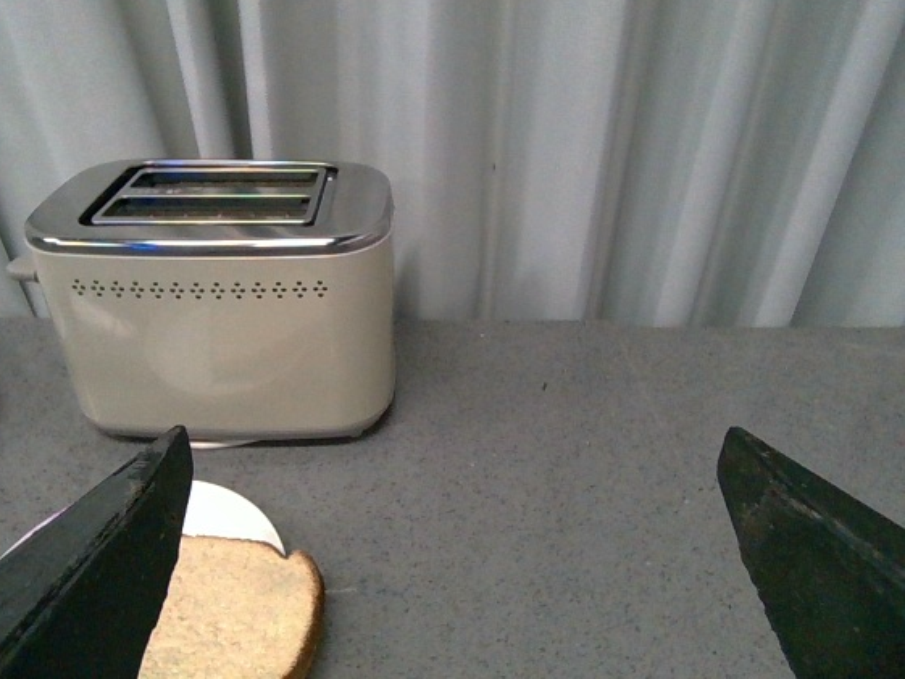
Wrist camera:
- Would a rightward sideways sweep of the gripper, in the camera's view, be the direction that could clip the toaster?
- no
- For a narrow frame that holds only half the photo, left or right, which half should go in so the toaster is excluded?
- right
